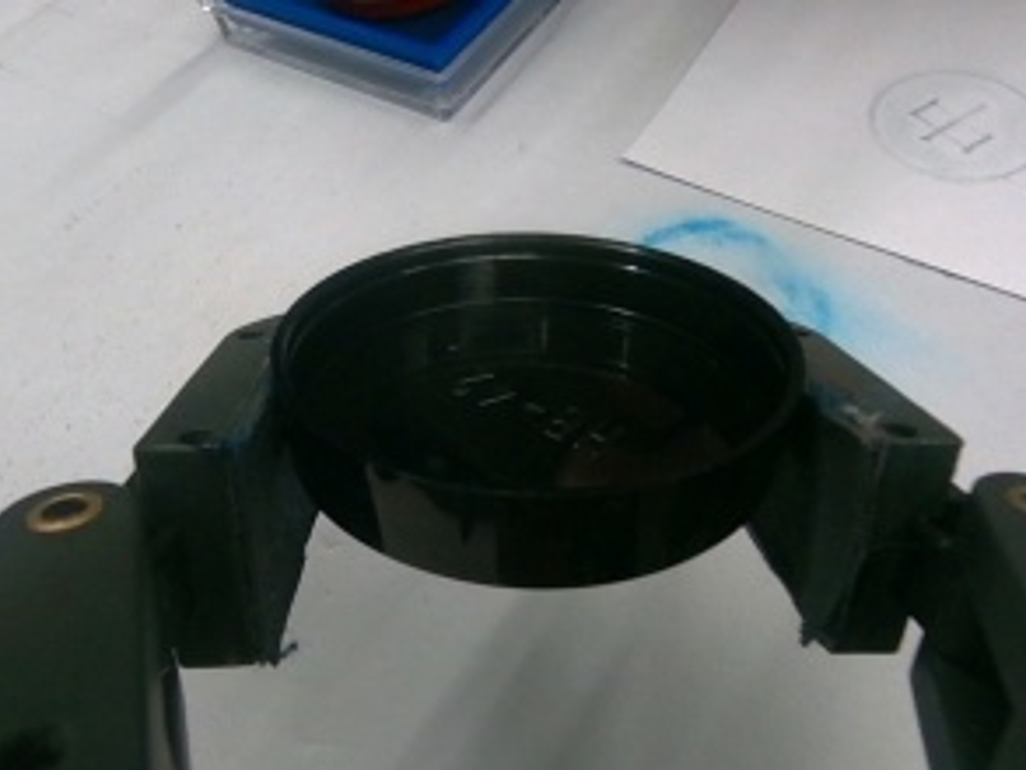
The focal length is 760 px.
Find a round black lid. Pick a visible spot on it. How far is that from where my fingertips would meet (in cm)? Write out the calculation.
Where the fingertips would meet: at (513, 387), depth ≈ 10.8 cm
Round black lid: at (541, 421), depth ≈ 10.1 cm
Ahead = object depth - fingertip depth = 10.1 - 10.8 = -0.7 cm
Right of the fingertips ≈ 0.3 cm
Down from the fingertips ≈ 0.5 cm
Distance = √(ahead² + right² + down²) = √((-0.7)² + 0.3² + 0.5²) = 0.9 cm
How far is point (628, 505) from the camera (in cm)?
7.2
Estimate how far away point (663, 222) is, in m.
0.180
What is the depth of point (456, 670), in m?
0.134
